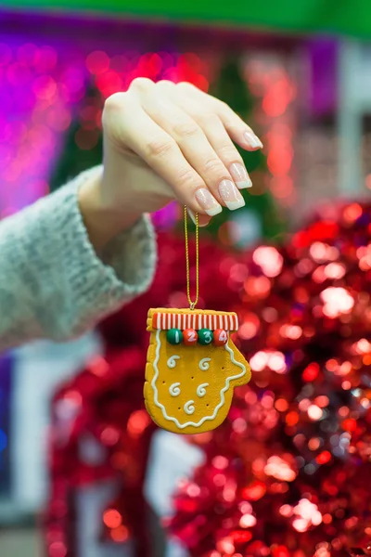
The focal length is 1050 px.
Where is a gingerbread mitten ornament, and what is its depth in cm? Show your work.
Location: (192, 361)
Edges: (190, 432), (196, 214)
Size in the image = √((196 − 190)² + (432 − 214)²) = 218 px
Actual size ≈ 13.1 cm
Depth = focal length × actual size ÷ size in the image = 1050 × 13.1 ÷ 218 = 63.1 cm
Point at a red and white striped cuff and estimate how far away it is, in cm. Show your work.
Location: (195, 321)
Edges: (152, 320), (237, 321)
Size in the image = √((237 − 152)² + (321 − 320)²) = 85 px
Actual size ≈ 5.1 cm
Depth = focal length × actual size ÷ size in the image = 1050 × 5.1 ÷ 85 = 63.0 cm
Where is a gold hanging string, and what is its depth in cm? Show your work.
Location: (187, 260)
Edges: (185, 205), (192, 309)
Size in the image = √((192 − 185)² + (309 − 205)²) = 104 px
Actual size ≈ 6.4 cm
Depth = focal length × actual size ÷ size in the image = 1050 × 6.4 ÷ 104 = 64.6 cm
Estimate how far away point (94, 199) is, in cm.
79.9
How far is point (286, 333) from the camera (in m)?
0.815
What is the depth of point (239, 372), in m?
0.647
